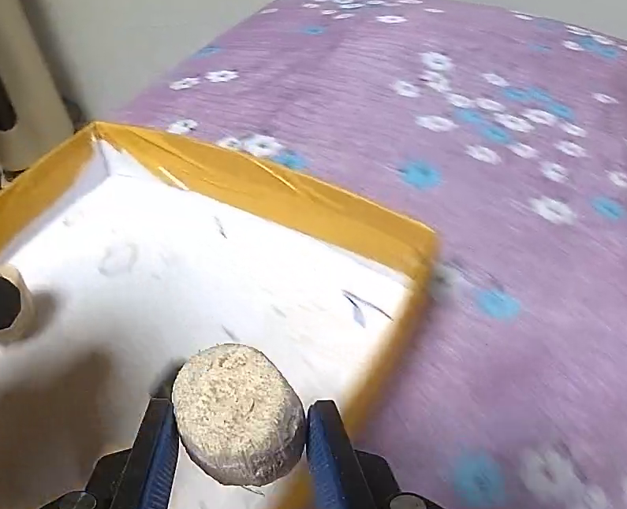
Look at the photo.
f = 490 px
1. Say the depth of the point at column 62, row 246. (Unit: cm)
roughly 26.4 centimeters
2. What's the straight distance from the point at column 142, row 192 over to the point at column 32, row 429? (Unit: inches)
roughly 6.4 inches
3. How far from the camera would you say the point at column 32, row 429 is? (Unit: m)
roughly 0.183 meters
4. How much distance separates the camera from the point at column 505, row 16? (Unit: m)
roughly 0.474 meters
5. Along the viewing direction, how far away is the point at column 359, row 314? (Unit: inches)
roughly 8.8 inches
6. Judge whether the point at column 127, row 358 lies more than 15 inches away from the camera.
no
